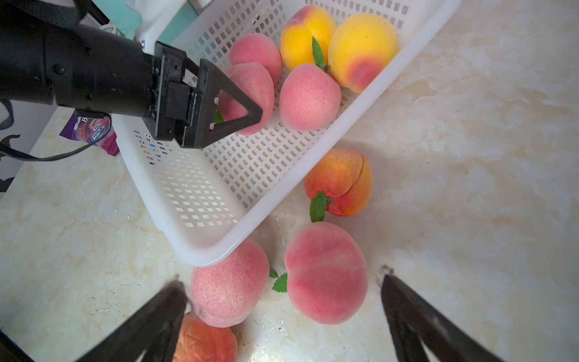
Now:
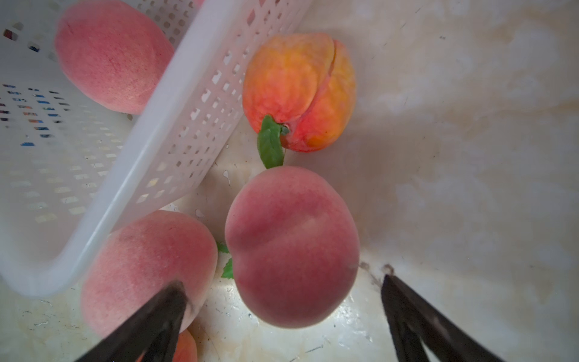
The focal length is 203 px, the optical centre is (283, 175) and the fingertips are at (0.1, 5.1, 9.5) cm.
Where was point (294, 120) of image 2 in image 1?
[336, 197]
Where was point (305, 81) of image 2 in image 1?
[346, 179]
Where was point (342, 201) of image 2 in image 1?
[360, 250]
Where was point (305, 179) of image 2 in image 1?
[340, 232]
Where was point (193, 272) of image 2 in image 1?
[260, 278]
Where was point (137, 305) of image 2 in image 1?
[233, 288]
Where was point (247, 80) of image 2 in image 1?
[312, 170]
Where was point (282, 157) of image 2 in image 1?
[323, 216]
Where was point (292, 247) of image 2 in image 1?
[333, 267]
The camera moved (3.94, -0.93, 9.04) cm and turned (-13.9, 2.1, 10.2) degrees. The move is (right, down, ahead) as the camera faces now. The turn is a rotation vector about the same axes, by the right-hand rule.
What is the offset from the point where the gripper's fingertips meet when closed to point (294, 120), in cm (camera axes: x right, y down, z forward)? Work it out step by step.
Same point in image 1: (336, 197)
Lens distortion: small
With the camera's turn undone = (336, 197) rotated by (13.9, -2.1, -10.2) degrees = (327, 139)
Parallax in x = 327 − 294 = 33 px
Pixels from centre = 327 − 283 = 44 px
Depth = (focal length × move right − pixels from centre × move ahead) / parallax = (203 × 3.94 − 44 × 9.04) / 33 = (799.82 − 397.76) / 33 = 402.06 / 33 = 12.2 cm
Right of the camera ≈ 0.7 cm
Down from the camera ≈ -3.1 cm
From the fingertips = (right, down, depth) − fingertips = (0.7, -3.1, 12.2) − (0.1, 5.1, 9.5) = (0.6, -8.2, 2.7) cm
Between the fingers? no
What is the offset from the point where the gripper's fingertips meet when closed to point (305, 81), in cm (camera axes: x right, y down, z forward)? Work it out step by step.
Same point in image 1: (346, 179)
Lens distortion: small, but non-square pixels can throw off triangulation
Estimated depth ≈ 10.6 cm
Right of the camera ≈ 1.2 cm
Down from the camera ≈ -4.5 cm
From the fingertips = (right, down, depth) − fingertips = (1.2, -4.5, 10.6) − (0.1, 5.1, 9.5) = (1.1, -9.6, 1.1) cm
Between the fingers? no
